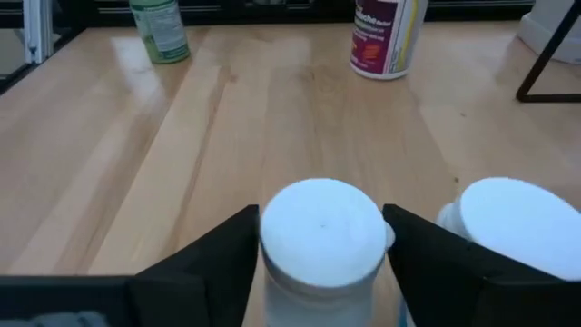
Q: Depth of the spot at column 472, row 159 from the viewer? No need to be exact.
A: Approximately 226 millimeters.
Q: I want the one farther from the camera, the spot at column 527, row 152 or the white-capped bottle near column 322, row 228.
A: The spot at column 527, row 152.
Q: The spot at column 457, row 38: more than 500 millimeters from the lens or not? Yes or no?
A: No.
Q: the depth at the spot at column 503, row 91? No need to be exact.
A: Approximately 293 millimeters.
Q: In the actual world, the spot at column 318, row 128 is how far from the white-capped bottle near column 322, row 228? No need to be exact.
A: Approximately 179 millimeters.
